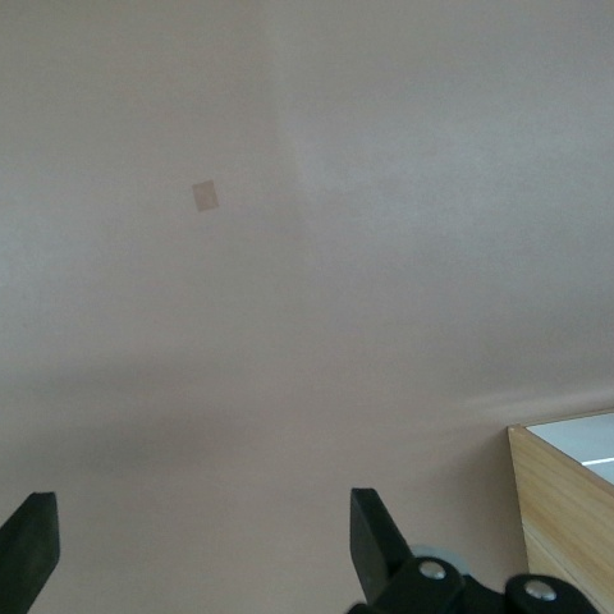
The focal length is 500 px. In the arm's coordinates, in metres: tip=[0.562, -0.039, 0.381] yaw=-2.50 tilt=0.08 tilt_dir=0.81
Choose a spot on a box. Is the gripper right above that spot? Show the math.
Box: pixel (574, 517)
Where the gripper would land: (255, 333)
Gap right in the image ≈ 0.282 m
Gap up in the image ≈ -0.149 m
Image right, in the arm's axes = (cos(yaw), sin(yaw)) = (cos(-2.50), sin(-2.50)) = (-0.801, -0.598)
Image up, in the arm's axes = (-sin(yaw), cos(yaw)) = (0.598, -0.801)
Move = gap right · image right + gap up · image up = 0.282 · (-0.801, -0.598) + (-0.149) · (0.598, -0.801) = (-0.315, -0.049) m
Target = tip + move = (0.562, -0.039) + (-0.315, -0.049) = (0.247, -0.088) m
Distance to move = √((-0.315)² + (-0.049)²) = 0.319 m
Lined up (within 0.02 m)? 0.319 ≥ 0.02, so no
